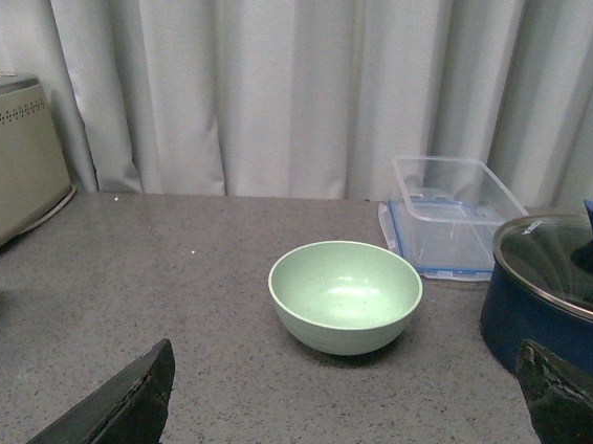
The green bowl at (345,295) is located 13 inches from the end effector's fingertips.
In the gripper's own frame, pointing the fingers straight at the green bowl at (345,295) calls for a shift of 1 inch right and 7 inches down.
